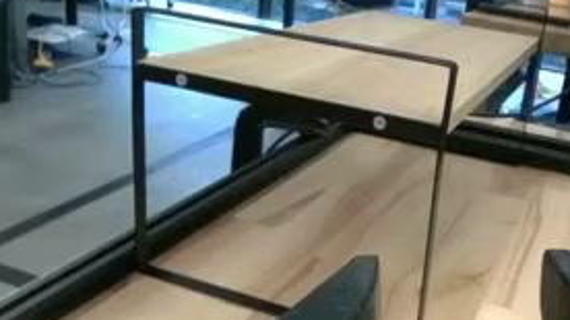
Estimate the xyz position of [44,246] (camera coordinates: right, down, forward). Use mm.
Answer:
(-698, 257, 2116)

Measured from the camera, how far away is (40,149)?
2827 mm

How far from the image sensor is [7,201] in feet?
7.84

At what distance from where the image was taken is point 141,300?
445mm

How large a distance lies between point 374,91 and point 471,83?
0.10 meters

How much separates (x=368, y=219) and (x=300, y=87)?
0.702 ft

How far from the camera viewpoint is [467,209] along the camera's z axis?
2.006 feet

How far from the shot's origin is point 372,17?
718 millimetres

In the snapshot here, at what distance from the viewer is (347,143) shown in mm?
773

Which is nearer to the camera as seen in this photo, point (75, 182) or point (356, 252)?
point (356, 252)

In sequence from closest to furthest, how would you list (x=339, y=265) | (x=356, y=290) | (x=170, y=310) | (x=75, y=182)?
1. (x=356, y=290)
2. (x=170, y=310)
3. (x=339, y=265)
4. (x=75, y=182)

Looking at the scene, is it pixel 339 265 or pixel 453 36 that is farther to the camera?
pixel 453 36

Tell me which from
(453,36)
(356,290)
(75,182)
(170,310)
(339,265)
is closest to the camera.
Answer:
(356,290)

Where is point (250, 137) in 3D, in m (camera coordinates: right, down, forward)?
(-0.034, -0.024, 0.738)

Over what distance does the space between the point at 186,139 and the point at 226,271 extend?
8.188ft

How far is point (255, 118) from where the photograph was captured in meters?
0.74

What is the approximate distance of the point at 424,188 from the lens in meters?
0.66

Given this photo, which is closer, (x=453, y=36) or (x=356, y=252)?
(x=356, y=252)

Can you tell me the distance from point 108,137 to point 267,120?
238.0 cm

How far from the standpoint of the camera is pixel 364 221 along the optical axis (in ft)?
1.88

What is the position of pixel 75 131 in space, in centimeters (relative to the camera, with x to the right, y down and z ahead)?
(-88.1, -12.4, 305.9)

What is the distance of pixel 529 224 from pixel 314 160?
0.23m

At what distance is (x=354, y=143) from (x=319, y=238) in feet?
0.84
